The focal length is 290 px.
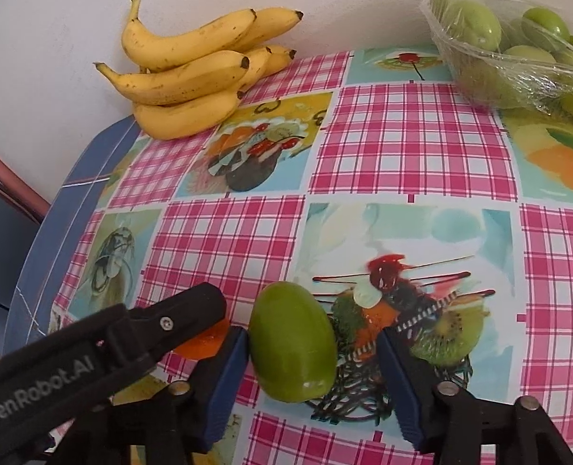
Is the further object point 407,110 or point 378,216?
point 407,110

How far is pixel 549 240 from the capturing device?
0.339 ft

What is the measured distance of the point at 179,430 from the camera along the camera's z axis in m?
0.056

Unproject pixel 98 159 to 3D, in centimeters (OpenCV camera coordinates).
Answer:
(-32.9, -13.2, 42.0)

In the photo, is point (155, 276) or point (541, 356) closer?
point (541, 356)

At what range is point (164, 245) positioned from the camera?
212mm

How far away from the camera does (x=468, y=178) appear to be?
0.457ft

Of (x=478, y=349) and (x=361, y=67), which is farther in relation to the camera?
(x=361, y=67)

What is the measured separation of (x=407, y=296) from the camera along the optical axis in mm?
125

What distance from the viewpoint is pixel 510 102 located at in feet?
0.452

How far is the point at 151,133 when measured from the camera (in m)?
0.300

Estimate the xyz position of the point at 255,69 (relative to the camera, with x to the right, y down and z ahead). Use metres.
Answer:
(-0.033, -0.160, 0.252)

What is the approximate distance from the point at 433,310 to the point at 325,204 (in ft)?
0.281

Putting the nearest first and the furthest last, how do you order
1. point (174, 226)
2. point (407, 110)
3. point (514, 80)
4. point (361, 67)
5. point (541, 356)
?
point (541, 356) → point (514, 80) → point (407, 110) → point (174, 226) → point (361, 67)

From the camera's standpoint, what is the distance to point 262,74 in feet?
0.894

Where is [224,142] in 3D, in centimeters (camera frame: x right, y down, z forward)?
(-5.7, -8.3, 25.3)

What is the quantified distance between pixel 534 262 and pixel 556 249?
17mm

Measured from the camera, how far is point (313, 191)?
0.581 feet

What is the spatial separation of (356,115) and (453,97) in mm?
80

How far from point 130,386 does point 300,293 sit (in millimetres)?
147

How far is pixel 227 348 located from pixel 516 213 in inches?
6.08

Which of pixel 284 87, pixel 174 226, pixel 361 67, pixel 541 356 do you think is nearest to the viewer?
pixel 541 356

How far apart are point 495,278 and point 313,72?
0.251 metres
